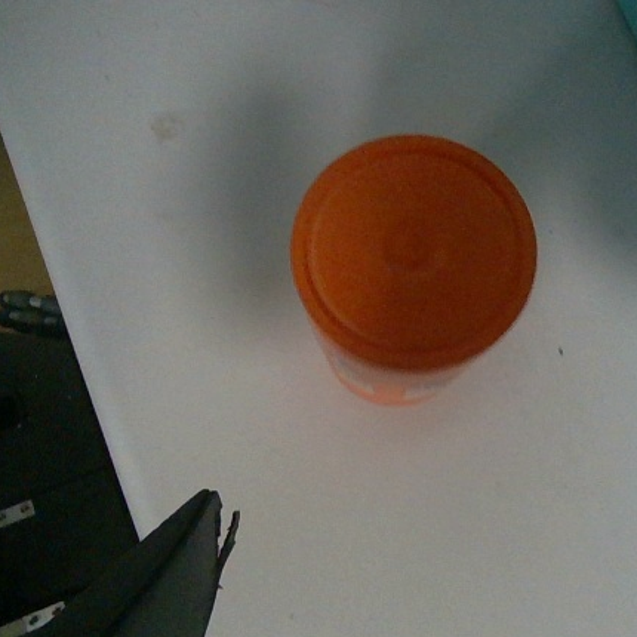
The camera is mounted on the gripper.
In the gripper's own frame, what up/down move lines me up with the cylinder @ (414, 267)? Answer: It's 0.030m up in the gripper's frame.
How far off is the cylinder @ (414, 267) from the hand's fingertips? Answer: The cylinder @ (414, 267) is 0.041m away.
